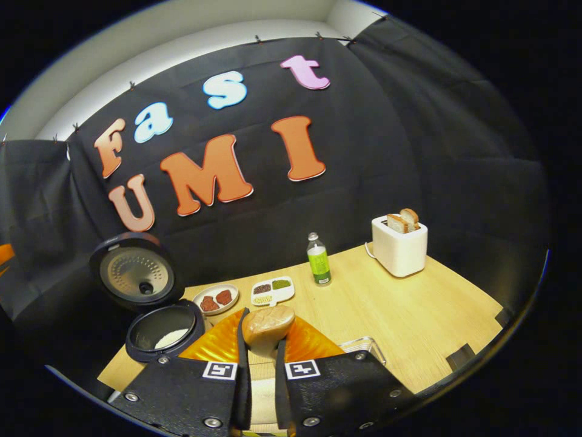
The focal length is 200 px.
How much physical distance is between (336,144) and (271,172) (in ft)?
1.064

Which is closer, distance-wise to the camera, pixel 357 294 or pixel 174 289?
pixel 174 289

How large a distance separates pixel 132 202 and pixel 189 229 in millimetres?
379

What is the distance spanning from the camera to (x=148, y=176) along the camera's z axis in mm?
726

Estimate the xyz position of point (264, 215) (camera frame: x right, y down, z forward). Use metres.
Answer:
(-0.116, -0.017, 0.838)

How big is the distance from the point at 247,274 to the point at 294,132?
0.776 m

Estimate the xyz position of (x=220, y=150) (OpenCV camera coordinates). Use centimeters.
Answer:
(-29.0, -33.4, 74.9)

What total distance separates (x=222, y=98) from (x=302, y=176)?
56.2cm

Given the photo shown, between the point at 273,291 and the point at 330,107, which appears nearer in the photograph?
the point at 273,291

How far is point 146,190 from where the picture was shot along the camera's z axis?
2.436 feet

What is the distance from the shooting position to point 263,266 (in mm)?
895

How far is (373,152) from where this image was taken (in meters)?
0.803

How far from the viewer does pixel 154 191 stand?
0.748m

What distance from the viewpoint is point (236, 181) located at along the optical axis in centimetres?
79.0

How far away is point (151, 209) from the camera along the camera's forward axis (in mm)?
771

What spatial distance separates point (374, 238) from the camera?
0.694m

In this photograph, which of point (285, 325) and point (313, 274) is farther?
point (313, 274)
